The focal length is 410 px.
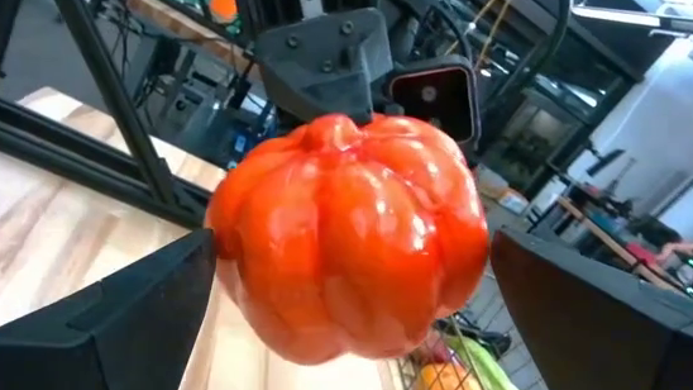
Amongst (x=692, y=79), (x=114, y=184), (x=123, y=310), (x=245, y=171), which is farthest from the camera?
(x=692, y=79)

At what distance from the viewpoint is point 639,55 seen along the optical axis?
4401mm

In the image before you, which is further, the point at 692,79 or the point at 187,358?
the point at 692,79

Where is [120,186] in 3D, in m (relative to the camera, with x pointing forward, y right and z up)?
(0.462, -0.261, 0.010)

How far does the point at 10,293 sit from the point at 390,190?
1.171ft

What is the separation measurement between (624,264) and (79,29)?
11.524 ft

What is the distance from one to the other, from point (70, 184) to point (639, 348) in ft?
1.698

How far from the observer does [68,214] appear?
407mm

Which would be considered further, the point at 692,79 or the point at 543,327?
the point at 692,79

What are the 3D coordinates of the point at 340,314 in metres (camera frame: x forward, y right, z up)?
(0.097, -0.001, -0.028)

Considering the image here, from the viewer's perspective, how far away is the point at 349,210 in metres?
0.092

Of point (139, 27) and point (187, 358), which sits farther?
point (139, 27)

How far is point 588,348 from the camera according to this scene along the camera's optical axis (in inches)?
3.11

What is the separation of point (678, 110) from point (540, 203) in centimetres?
156.7

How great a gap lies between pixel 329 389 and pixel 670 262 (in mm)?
3382

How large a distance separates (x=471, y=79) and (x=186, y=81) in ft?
8.910

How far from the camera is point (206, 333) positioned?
392 mm

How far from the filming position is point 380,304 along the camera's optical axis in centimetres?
9.2

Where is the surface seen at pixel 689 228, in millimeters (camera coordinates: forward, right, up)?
(3587, 2873, -278)

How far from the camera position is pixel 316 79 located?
157 millimetres

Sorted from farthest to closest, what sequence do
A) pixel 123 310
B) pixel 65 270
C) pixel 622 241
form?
1. pixel 622 241
2. pixel 65 270
3. pixel 123 310

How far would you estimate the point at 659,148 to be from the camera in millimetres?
4046

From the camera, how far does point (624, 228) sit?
3356 millimetres
